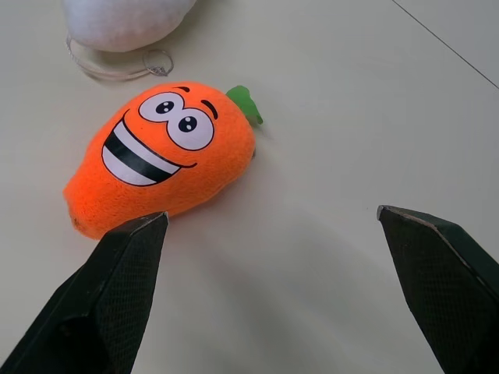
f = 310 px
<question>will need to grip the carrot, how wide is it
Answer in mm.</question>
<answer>From the image, the width of the carrot is estimated at 62 mm.</answer>
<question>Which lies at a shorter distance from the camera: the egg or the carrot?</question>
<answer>Comparing the egg with the carrot, the nearer to the camera is the carrot.</answer>
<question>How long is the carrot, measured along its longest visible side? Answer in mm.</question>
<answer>A ruler laid along the carrot would read about 99 mm.</answer>
